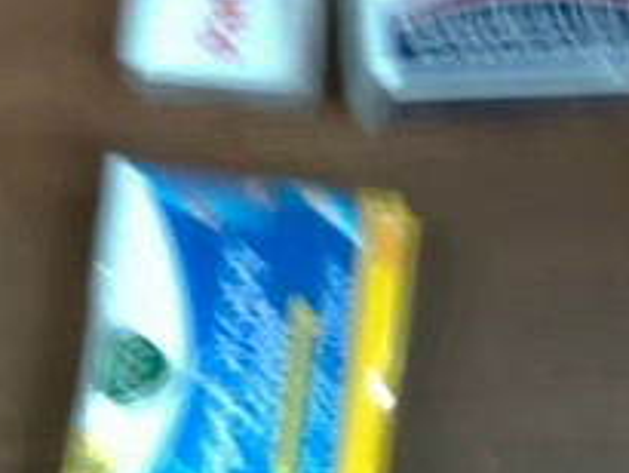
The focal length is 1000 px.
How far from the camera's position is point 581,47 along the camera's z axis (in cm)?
27.9

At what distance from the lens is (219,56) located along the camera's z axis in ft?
0.905

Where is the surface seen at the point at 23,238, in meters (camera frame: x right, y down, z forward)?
(-0.085, 0.001, 0.283)

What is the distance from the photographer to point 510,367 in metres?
0.299

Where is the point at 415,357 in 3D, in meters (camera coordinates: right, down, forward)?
(0.027, 0.034, 0.295)

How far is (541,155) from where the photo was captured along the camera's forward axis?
311 mm

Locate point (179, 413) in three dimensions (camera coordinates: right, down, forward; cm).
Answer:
(-3.5, 4.5, 25.4)

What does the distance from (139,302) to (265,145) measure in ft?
0.224

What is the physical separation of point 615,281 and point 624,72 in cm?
6.2

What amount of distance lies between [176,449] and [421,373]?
0.078 metres

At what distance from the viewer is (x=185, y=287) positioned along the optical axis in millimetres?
259

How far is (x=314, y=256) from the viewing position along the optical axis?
26.6 centimetres

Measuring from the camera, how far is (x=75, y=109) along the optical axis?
29.2 centimetres

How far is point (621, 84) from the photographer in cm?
28.5

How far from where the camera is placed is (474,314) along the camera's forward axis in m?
0.300

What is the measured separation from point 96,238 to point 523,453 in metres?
0.134

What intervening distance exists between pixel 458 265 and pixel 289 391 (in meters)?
0.070

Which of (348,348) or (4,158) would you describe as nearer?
(348,348)

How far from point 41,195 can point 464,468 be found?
143mm
